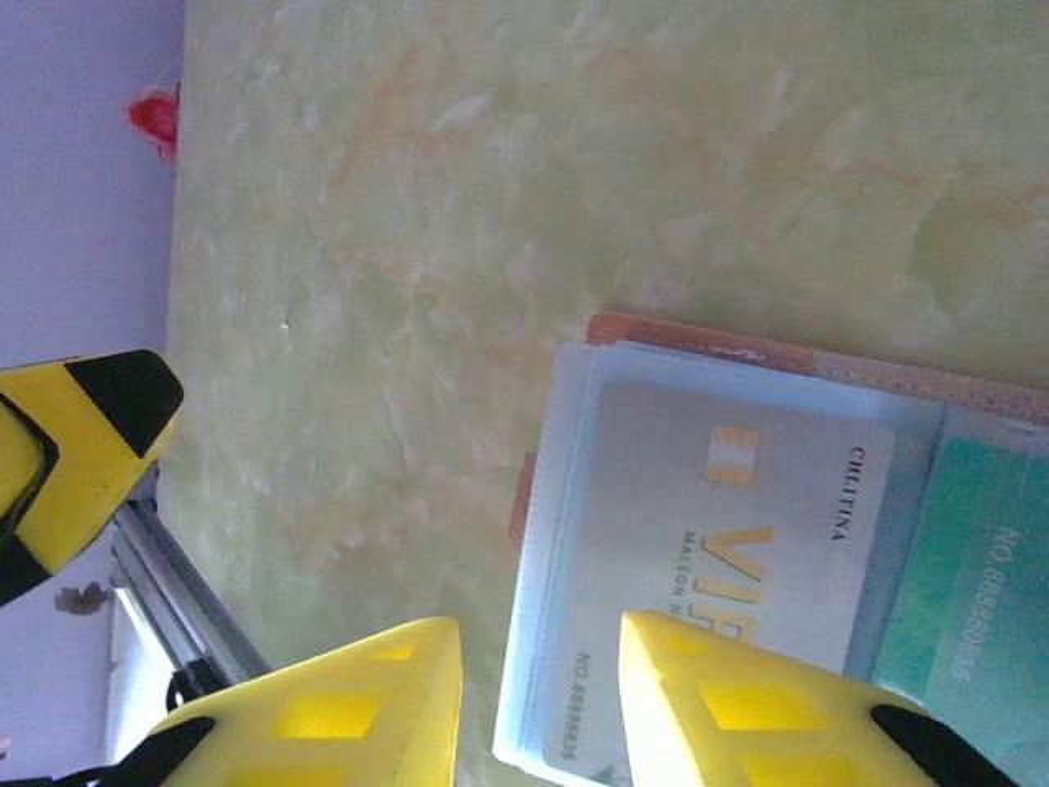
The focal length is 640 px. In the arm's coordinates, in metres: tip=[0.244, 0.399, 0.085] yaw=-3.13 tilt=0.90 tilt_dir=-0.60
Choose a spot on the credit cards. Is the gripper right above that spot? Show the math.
Credit cards: pixel (730, 494)
Where the gripper would land: (730, 575)
Offset right in the image ≈ 0.000 m
Offset up in the image ≈ 0.016 m
Image right, in the arm's axes = (cos(yaw), sin(yaw)) = (cos(-3.13), sin(-3.13)) = (-1.000, -0.012)
Image up, in the arm's axes = (-sin(yaw), cos(yaw)) = (0.012, -1.000)
Move = offset right × image right + offset up × image up = 0.000 × (-1.000, -0.012) + 0.016 × (0.012, -1.000) = (0.000, -0.016) m
New position = tip + move = (0.244, 0.399) + (0.000, -0.016) = (0.244, 0.383) m
Length of the move = √(0.000² + (-0.016)²) = 0.016 m
Lined up (within 0.02 m)? 0.016 < 0.02, so yes
